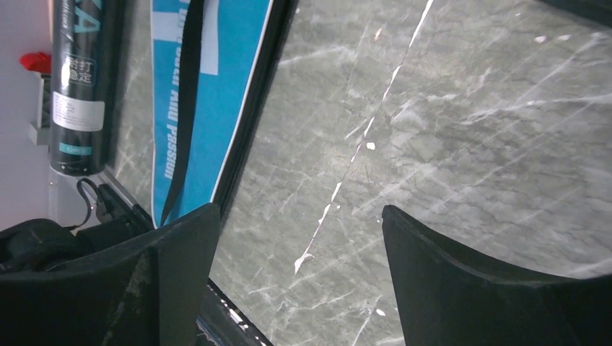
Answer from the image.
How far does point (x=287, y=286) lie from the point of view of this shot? 32.2 cm.
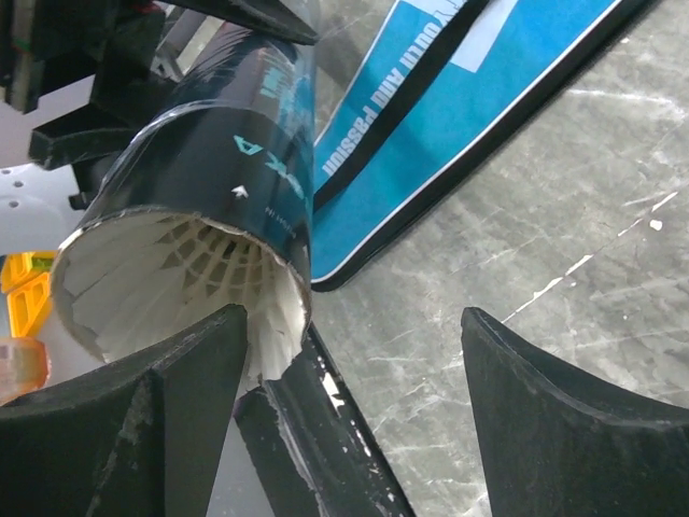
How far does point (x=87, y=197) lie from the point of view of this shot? 37.2 cm.
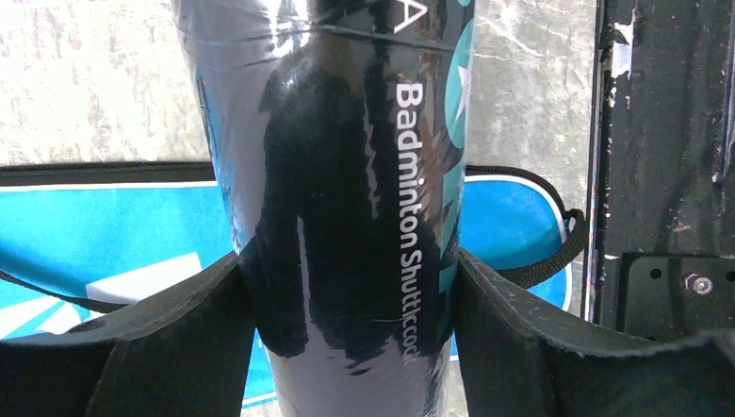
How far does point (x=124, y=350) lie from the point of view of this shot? 6.6 cm.
